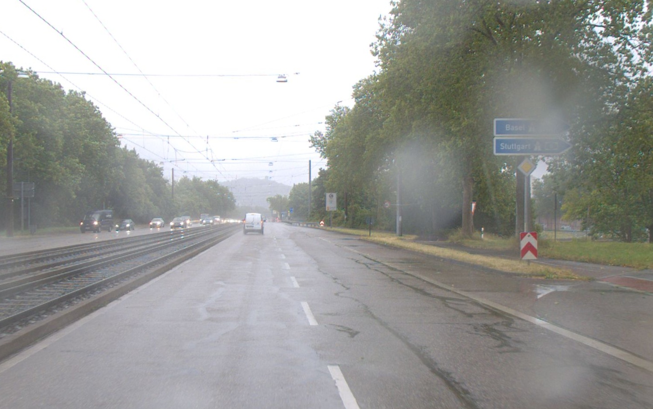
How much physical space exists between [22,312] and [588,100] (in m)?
26.3

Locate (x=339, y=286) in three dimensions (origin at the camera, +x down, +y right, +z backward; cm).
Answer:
(178, 29, -1706)

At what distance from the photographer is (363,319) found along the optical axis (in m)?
11.5

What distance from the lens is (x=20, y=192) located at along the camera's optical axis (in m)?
62.0

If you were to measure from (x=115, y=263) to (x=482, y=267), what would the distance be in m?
12.5

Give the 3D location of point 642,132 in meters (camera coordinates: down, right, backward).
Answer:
(-3.04, 14.04, -33.79)

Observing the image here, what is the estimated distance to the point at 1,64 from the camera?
7376 cm

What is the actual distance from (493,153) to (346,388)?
62.0 ft

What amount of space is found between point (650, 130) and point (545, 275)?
20860 mm

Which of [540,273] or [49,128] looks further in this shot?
[49,128]

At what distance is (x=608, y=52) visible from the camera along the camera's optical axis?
3526 cm

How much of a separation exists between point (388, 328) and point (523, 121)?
15692 millimetres

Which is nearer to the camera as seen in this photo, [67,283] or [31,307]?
[31,307]

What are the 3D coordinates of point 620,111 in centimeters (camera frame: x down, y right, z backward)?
(-395, 1308, -3387)

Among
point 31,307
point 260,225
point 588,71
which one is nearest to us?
point 31,307

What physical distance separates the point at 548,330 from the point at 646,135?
29596 mm

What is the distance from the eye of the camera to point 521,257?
2192 centimetres

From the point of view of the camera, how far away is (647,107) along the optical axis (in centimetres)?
3536

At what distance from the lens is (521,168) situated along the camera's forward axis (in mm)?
22178

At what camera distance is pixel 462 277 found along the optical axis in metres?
20.1

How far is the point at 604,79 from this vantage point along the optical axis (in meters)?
34.4

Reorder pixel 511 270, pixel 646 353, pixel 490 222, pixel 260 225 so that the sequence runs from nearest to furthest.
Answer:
pixel 646 353
pixel 511 270
pixel 490 222
pixel 260 225
